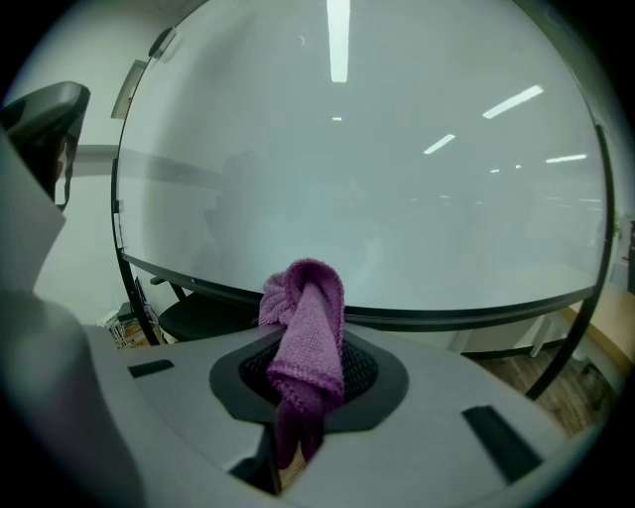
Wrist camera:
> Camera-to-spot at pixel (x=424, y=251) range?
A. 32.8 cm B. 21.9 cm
B
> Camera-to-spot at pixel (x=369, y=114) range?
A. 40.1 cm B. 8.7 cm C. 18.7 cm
C
